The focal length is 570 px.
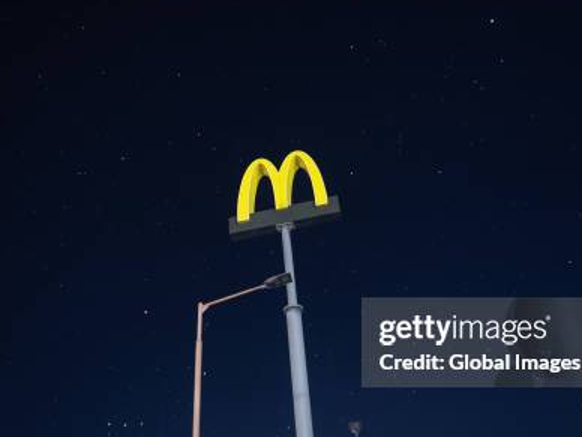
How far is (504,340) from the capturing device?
52.9 feet

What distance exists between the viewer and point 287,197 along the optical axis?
913cm

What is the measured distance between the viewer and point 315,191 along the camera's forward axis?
896cm

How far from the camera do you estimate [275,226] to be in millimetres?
8592

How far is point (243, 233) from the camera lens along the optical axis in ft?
28.9

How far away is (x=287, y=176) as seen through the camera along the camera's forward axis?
9.35 m

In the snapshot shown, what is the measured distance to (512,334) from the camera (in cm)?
1574

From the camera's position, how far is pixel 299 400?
23.5ft
